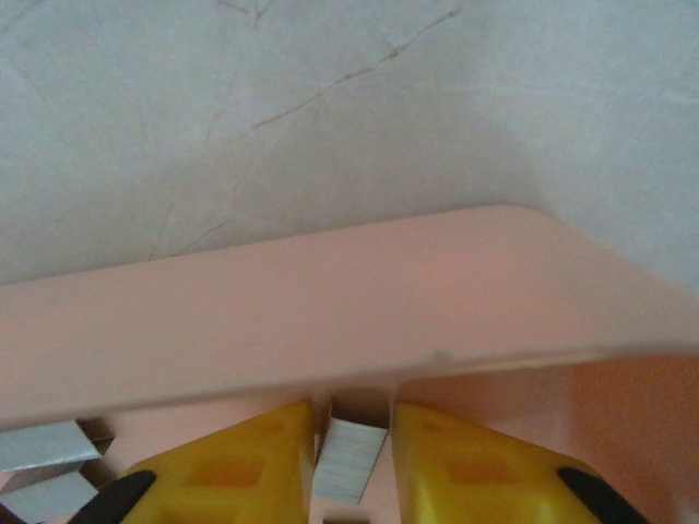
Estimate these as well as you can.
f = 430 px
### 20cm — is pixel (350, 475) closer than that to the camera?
yep

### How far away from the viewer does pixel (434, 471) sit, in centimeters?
Its depth is about 6.3cm.

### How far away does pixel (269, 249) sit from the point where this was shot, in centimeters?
Its depth is about 7.0cm.

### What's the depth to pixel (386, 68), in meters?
About 0.061m from the camera.

